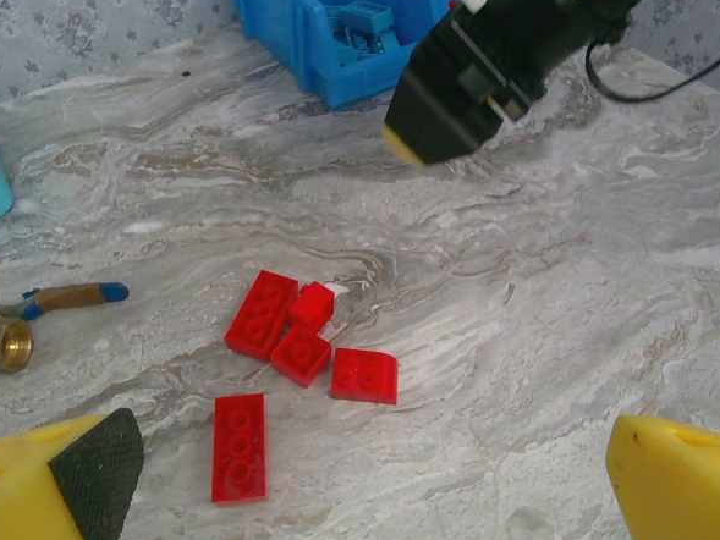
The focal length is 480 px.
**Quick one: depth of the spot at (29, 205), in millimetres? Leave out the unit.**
429

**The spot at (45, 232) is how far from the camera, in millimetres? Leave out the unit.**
413

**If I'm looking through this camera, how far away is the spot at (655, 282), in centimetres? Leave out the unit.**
42.3

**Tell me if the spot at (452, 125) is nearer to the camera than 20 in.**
Yes

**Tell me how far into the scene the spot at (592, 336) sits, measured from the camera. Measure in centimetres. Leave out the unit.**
38.7

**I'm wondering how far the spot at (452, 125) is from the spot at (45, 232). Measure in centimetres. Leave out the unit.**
36.1

